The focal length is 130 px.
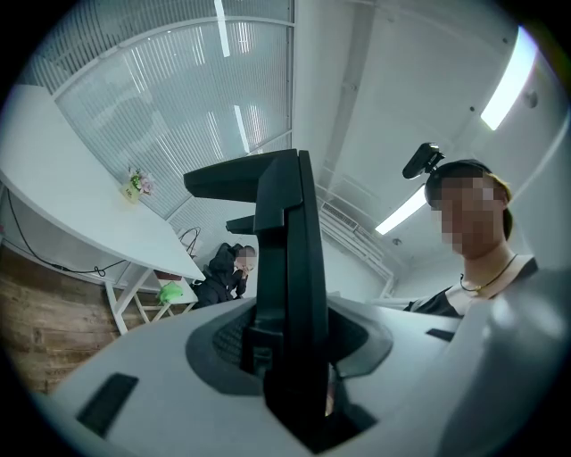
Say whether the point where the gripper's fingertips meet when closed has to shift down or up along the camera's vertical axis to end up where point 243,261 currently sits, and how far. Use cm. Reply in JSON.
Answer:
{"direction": "down", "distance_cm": 37.6}

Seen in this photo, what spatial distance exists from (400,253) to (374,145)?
2452mm

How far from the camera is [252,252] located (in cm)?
174.7

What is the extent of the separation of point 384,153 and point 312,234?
2.417 meters

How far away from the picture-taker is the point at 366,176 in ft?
6.937

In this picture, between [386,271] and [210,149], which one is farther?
[386,271]

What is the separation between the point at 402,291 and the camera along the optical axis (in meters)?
2.302

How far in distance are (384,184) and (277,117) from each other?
2.010 meters

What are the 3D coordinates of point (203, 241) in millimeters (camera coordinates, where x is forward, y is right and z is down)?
(1354, -894, 141)

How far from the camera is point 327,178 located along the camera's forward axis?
9.207 ft

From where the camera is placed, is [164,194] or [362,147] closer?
[164,194]

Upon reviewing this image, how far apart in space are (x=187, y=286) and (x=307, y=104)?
91.25 inches

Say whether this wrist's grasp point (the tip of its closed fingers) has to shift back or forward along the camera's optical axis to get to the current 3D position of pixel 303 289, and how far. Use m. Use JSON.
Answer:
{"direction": "back", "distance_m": 0.029}

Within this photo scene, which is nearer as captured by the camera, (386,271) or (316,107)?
(316,107)

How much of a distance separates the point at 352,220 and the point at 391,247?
1.196m

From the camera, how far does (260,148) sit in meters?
1.225

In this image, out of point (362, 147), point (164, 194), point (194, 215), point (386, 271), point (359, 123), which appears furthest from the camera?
point (386, 271)

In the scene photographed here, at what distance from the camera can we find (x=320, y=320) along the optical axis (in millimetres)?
72

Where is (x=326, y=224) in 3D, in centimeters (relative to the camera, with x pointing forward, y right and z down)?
(285.9, 91.6, -9.2)

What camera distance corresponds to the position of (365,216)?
105.79 inches

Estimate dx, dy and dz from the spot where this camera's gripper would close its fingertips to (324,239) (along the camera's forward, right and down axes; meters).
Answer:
(3.115, 0.958, 0.217)

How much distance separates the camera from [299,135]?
59.04 inches

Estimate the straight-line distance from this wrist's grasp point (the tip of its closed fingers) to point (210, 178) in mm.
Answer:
128

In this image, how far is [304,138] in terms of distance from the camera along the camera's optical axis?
1.623 meters

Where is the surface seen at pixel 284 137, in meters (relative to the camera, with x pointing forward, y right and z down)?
(1.362, -0.009, -1.047)

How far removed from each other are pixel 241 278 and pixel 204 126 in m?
1.560

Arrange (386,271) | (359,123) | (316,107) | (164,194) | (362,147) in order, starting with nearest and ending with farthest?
(164,194)
(316,107)
(359,123)
(362,147)
(386,271)
